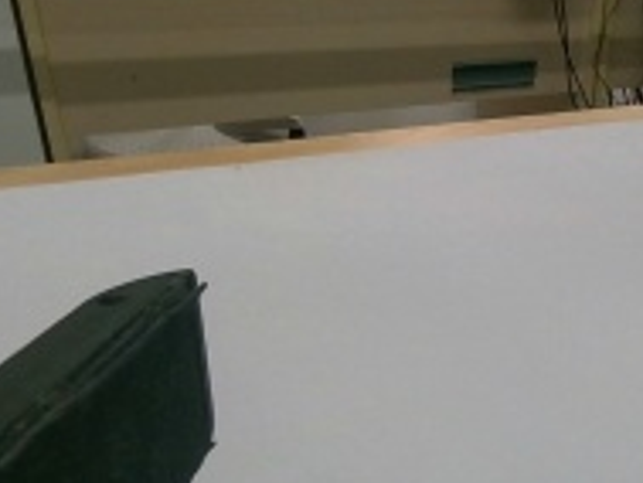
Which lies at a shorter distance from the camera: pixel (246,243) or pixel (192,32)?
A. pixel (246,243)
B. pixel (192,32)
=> A.
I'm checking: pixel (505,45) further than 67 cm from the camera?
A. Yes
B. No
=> A.
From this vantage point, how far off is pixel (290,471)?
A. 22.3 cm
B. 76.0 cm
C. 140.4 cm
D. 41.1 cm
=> A.
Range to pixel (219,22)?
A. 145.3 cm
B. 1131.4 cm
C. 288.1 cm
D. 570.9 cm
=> A.
